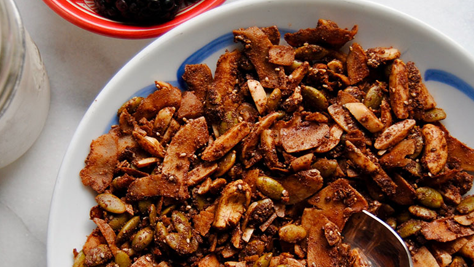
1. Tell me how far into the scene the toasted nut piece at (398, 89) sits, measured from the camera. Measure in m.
Looks like 0.268 m.
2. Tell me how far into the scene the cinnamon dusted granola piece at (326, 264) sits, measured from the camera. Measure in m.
Looks like 0.259 m.
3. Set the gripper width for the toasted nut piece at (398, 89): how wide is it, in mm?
That'd be about 7 mm.
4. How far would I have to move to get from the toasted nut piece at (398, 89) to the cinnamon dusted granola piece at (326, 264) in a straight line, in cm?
Looks like 6.5 cm.
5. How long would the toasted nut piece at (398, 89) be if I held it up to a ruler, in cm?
It's 2.0 cm long.
